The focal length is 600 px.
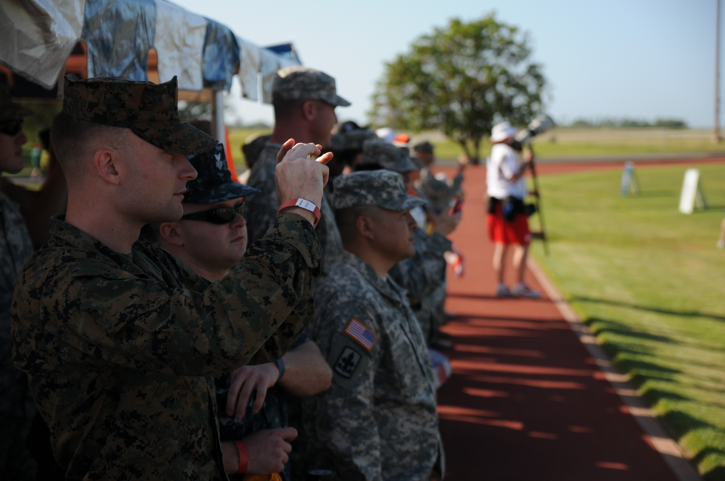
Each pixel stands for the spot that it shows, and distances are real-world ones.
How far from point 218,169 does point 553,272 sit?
963cm

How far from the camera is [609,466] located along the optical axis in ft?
15.0

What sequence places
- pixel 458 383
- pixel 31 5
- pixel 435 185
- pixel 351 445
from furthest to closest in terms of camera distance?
1. pixel 435 185
2. pixel 458 383
3. pixel 351 445
4. pixel 31 5

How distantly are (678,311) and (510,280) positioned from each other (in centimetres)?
306

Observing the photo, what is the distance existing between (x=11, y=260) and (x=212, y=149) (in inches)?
46.6

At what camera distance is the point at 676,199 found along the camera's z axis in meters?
22.2

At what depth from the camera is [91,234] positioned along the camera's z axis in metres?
1.63

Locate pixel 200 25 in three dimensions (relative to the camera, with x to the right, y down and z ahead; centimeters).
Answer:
(-103, -137, 379)

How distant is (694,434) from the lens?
482 cm

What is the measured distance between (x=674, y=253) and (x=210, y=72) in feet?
38.7

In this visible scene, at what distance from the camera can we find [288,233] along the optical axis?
4.89 ft

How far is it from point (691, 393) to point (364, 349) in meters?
4.35

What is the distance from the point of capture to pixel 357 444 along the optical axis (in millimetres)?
2748

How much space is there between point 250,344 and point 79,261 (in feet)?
1.61

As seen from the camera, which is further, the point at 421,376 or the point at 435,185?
the point at 435,185

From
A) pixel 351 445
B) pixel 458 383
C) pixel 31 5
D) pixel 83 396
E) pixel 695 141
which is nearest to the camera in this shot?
pixel 83 396

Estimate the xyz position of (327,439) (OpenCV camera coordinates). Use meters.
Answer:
(-0.16, 0.94, 2.80)

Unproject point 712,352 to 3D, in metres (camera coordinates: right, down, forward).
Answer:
(4.03, 1.29, 6.88)

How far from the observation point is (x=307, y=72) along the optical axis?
12.9 feet

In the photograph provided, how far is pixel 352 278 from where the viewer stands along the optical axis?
310 cm

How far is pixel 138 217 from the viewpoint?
1673mm

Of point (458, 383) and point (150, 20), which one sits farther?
point (458, 383)

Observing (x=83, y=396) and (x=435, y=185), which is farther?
(x=435, y=185)
